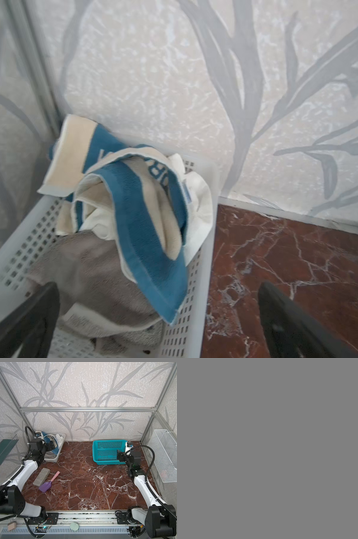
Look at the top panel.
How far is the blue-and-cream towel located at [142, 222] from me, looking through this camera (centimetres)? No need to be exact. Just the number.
27
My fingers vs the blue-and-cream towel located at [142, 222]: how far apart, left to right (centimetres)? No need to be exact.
2 to the left
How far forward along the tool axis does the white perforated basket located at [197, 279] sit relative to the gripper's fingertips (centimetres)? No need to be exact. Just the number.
11
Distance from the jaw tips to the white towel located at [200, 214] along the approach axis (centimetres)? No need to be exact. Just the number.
19
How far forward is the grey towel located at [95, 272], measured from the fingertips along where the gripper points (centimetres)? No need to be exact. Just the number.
15
